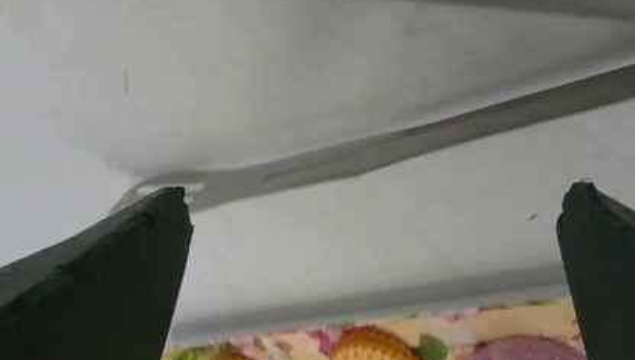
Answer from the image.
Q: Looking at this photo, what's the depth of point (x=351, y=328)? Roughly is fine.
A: 33cm
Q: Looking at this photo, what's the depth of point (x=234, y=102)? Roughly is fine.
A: 27cm
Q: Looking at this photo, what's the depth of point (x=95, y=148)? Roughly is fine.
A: 32cm
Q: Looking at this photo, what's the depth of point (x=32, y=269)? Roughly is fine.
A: 10cm
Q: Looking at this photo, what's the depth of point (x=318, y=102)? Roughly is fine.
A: 25cm
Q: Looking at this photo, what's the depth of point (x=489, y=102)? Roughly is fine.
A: 22cm
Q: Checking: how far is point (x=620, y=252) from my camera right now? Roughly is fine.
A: 11cm
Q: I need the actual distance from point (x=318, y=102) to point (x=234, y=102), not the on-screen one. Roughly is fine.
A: 4cm
